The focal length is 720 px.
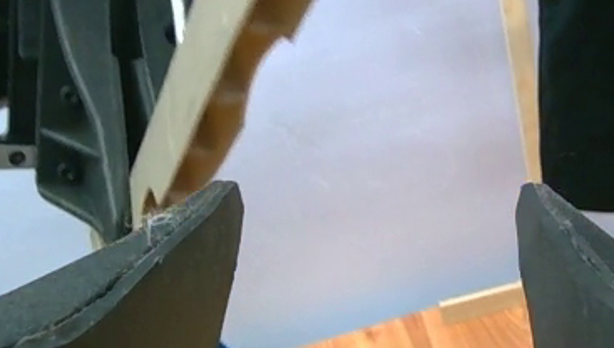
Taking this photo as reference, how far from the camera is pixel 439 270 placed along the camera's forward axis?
873 mm

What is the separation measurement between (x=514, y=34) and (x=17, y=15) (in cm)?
57.0

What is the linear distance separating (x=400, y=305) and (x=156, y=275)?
0.806 metres

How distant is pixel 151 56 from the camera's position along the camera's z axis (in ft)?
0.882

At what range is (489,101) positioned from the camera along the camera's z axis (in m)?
0.813

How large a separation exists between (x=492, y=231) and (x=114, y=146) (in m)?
0.687

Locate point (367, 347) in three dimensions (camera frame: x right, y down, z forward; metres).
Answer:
(0.070, 0.191, 0.816)

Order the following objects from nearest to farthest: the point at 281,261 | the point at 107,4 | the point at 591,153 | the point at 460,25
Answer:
the point at 107,4, the point at 591,153, the point at 460,25, the point at 281,261

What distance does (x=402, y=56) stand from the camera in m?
0.790

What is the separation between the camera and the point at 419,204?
2.779 feet

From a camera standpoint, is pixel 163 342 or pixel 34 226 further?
pixel 34 226

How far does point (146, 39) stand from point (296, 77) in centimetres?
52.6

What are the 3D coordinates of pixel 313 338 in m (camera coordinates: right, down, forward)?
(0.012, 0.195, 0.888)

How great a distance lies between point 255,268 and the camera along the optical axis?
85.6 centimetres

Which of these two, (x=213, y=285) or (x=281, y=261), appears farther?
(x=281, y=261)

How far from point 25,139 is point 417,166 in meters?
0.588

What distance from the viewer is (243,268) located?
858 millimetres

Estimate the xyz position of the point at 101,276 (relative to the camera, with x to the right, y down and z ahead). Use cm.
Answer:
(-2.6, 1.3, 9.9)

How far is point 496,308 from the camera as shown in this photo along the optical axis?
804 millimetres

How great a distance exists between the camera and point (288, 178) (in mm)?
828

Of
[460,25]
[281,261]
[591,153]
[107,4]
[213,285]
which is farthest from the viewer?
[281,261]

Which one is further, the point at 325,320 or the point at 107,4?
the point at 325,320

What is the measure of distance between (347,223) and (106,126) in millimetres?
616
